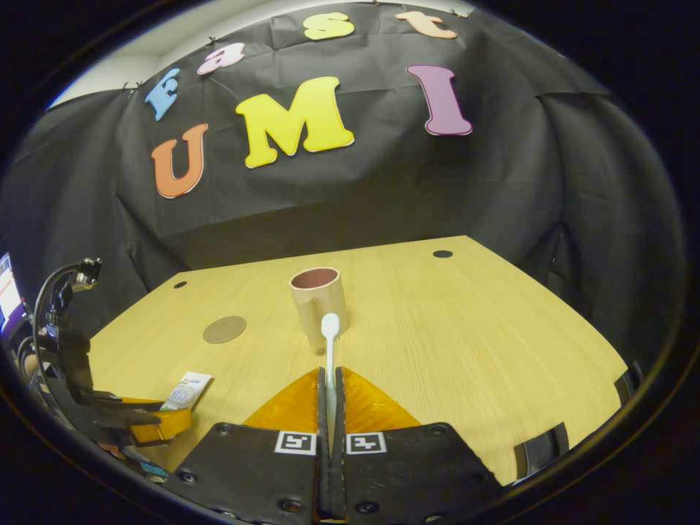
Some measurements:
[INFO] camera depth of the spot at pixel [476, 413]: 17 cm
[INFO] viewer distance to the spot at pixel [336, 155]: 61 cm
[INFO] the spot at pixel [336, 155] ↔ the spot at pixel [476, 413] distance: 71 cm
